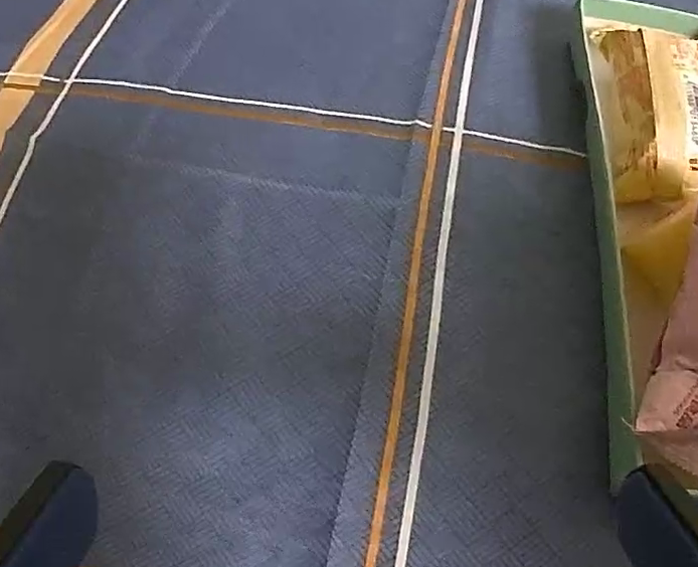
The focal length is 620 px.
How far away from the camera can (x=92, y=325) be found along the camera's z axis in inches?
9.11

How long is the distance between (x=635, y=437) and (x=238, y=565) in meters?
0.136

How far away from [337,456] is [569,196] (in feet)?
0.471

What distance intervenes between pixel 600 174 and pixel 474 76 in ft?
0.280

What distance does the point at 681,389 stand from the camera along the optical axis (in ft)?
0.551

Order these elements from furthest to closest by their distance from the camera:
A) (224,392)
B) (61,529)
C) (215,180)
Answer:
(215,180) → (224,392) → (61,529)

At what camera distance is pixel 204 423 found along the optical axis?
214 millimetres

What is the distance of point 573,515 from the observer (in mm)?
194

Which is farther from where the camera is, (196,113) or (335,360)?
(196,113)

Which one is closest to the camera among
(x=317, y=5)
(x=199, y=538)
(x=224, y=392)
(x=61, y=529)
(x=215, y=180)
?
(x=61, y=529)

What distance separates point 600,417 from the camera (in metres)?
0.209

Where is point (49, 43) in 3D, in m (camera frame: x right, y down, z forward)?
(-0.171, -0.138, 0.307)

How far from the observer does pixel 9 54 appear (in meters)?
0.307

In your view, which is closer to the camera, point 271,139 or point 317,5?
point 271,139

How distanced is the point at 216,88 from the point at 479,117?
124 mm

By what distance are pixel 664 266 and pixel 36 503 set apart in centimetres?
20.8

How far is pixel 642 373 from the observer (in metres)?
0.212

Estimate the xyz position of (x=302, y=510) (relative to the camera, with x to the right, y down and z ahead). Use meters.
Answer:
(-0.016, 0.077, 0.200)

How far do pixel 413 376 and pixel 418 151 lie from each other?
100mm

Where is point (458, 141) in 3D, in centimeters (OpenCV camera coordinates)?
(4.8, -6.2, 26.4)

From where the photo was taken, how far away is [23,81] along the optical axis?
11.60 inches

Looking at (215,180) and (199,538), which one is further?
(215,180)

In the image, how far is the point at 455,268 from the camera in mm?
237
